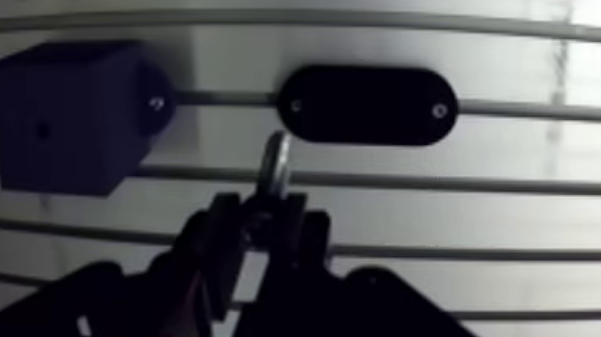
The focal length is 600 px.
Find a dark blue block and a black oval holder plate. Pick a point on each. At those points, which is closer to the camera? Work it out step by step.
Dark blue block: pixel (78, 99), depth ≈ 28.3 cm
Black oval holder plate: pixel (370, 105), depth ≈ 34.3 cm
Compare the depths: 28.3 < 34.3
Answer: dark blue block
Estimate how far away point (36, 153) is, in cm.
29.4
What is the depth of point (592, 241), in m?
0.383
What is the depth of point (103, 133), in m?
0.293
